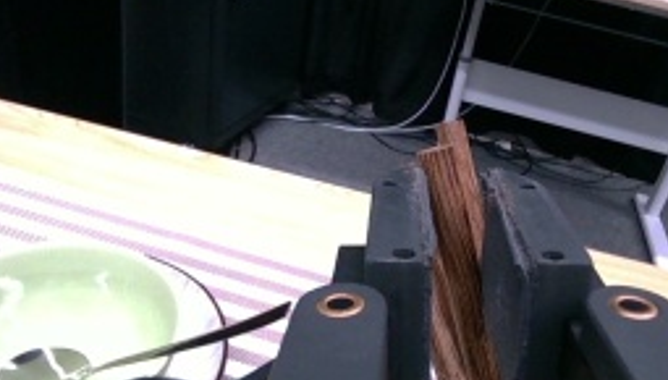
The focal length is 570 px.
Operator: How much greater is the camera distance to the spot at pixel <653, 250> than to the spot at pixel <69, 142>?
A: 0.42 m
B: 1.67 m
C: 0.66 m
D: 1.05 m
Robot: D
Operator: Compute the depth of the spot at pixel <525, 360> in camera coordinates.
A: 0.16 m
B: 0.08 m
Robot: B
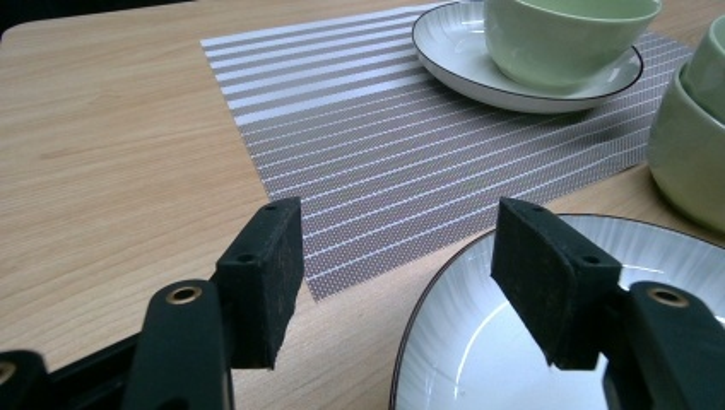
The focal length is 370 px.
Operator: How much greater is the camera distance to the spot at pixel <652, 187> than to the spot at pixel <397, 238>?
A: 0.06 m
B: 0.03 m
Robot: B
Operator: Compute the depth of the spot at pixel <501, 26> in camera coordinates.
A: 1.04 m
B: 0.53 m
C: 0.27 m
D: 0.14 m
Robot: C
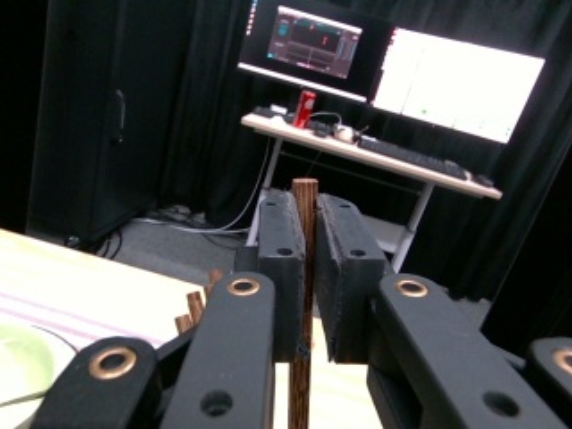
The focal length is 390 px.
Operator: How much greater is the camera distance to the spot at pixel <0, 338> than to the spot at pixel <487, 401>?
A: 0.27 m
B: 0.14 m
Robot: A
Operator: Compute the depth of the spot at pixel <102, 122> in camera coordinates.
A: 2.18 m
B: 1.44 m
C: 3.30 m
Robot: B
